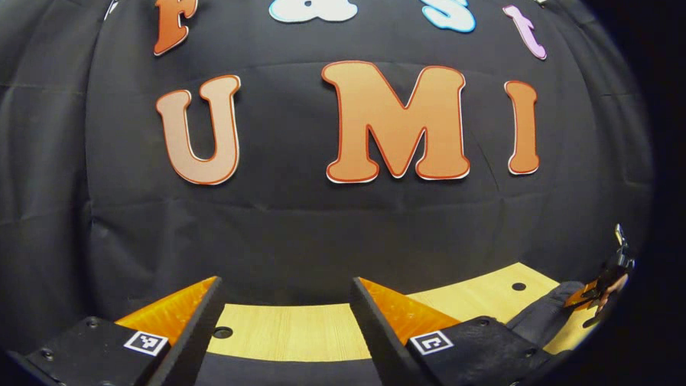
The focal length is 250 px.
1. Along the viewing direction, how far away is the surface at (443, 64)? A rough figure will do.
45 centimetres
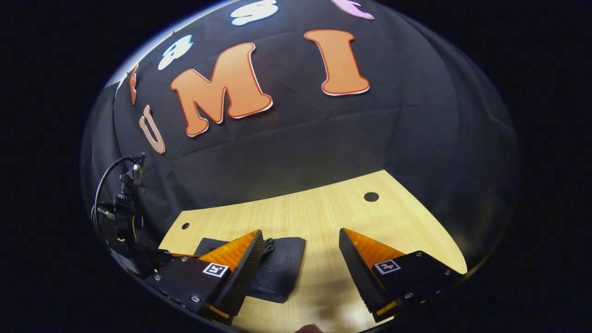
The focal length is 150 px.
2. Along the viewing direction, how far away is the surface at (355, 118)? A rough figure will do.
44 centimetres
